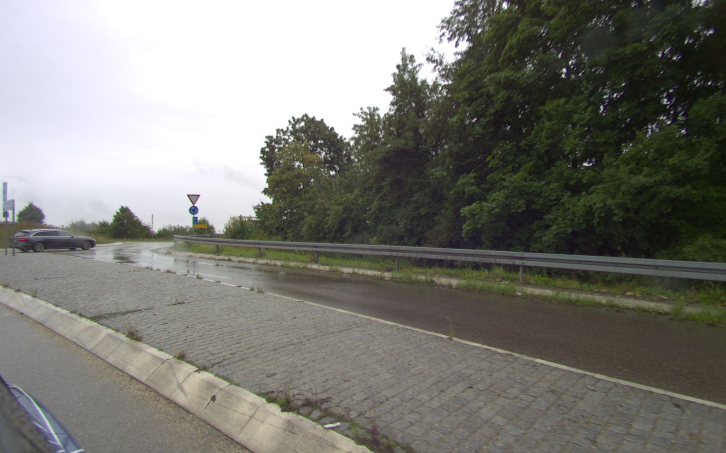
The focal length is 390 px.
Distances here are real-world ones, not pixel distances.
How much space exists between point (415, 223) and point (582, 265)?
28.8ft

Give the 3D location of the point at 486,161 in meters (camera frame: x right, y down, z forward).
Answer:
(4.82, -2.48, 15.50)

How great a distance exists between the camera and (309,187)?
2823cm

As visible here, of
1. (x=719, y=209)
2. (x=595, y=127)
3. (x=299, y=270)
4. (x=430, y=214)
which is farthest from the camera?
(x=430, y=214)

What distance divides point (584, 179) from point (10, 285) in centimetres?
1432

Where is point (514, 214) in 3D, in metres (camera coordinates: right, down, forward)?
(4.72, -0.37, 12.42)

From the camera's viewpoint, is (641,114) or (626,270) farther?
(641,114)

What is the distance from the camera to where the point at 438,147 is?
59.8 feet

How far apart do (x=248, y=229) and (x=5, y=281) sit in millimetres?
21215

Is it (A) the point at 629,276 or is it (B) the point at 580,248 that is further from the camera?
(B) the point at 580,248

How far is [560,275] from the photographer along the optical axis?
11587 mm

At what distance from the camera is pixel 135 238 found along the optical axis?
6164 cm

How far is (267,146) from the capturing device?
3524 cm

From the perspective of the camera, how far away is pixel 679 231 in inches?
419

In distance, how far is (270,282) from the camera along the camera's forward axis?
665 inches

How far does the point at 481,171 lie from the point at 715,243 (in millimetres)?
8033

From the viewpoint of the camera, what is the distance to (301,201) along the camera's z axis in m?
26.4

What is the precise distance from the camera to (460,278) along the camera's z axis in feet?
34.1

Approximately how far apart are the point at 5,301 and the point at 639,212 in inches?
543

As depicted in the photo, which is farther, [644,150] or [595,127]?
[595,127]

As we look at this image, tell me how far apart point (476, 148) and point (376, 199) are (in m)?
6.87

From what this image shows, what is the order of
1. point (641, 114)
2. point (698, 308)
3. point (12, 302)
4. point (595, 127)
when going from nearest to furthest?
point (698, 308)
point (12, 302)
point (641, 114)
point (595, 127)

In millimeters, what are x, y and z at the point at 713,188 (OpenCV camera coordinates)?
(7928, -831, 9064)
